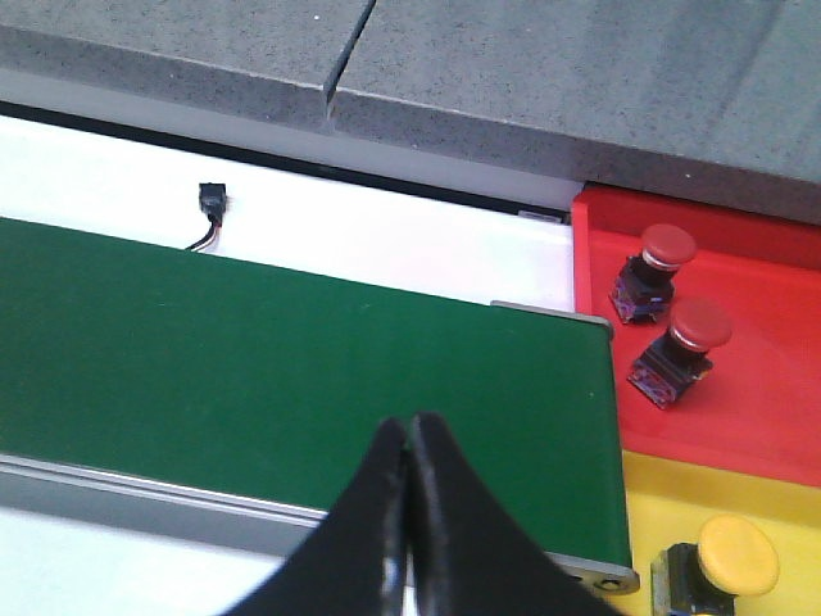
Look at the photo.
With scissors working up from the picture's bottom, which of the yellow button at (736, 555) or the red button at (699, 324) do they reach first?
The yellow button
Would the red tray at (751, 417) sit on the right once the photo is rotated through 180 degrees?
No
